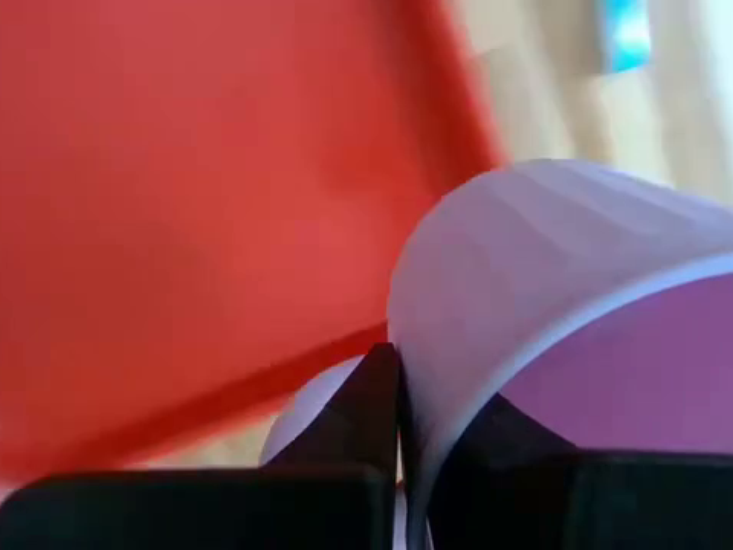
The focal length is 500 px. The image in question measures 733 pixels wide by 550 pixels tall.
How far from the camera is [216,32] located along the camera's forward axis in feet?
0.715

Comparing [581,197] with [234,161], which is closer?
[581,197]

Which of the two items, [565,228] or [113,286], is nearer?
[565,228]

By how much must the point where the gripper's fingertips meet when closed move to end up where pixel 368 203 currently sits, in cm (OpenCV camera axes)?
(-0.7, -5.4, 14.0)

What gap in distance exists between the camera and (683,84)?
0.783 ft

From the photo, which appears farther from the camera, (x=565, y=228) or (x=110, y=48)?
(x=110, y=48)

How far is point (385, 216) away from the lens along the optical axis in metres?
0.252

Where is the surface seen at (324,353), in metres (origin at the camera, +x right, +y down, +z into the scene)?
(-0.023, 0.044, 0.274)

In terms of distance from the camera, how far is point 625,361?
0.413 feet

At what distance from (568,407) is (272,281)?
17.1cm

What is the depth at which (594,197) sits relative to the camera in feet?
0.315

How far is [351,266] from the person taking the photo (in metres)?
0.261

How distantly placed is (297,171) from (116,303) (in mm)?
121

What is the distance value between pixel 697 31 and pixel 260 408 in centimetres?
28.2

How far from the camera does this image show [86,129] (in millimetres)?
229

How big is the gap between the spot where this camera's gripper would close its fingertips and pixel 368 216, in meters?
0.150

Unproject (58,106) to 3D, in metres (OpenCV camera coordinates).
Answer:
(-0.143, -0.078, 0.225)

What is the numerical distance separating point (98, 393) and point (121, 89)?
16.9cm

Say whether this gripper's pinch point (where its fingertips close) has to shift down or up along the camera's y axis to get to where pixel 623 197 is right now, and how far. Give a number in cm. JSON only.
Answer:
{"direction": "up", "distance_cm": 3.3}

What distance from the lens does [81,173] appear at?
23.6 centimetres

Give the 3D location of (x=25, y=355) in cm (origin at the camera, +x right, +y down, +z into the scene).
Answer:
(-19.0, 4.5, 26.8)

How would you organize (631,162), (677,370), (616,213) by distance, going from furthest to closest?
1. (631,162)
2. (677,370)
3. (616,213)

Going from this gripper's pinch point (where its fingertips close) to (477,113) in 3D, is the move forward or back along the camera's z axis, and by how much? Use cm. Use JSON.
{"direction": "forward", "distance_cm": 11.7}

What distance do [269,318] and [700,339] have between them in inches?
7.91

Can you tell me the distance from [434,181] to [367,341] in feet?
0.304

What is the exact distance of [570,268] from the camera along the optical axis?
7.4cm

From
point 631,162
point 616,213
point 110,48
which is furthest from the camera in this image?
point 631,162
